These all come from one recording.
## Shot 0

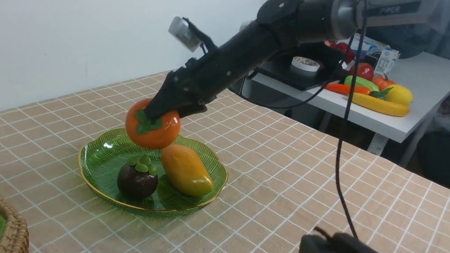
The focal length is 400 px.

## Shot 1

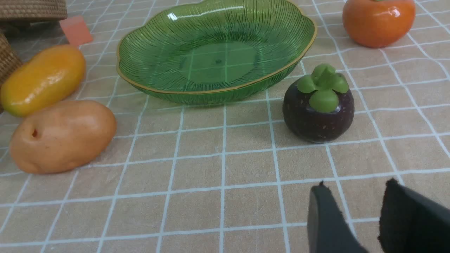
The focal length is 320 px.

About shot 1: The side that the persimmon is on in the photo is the right.
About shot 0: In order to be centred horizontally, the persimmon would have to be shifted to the right.
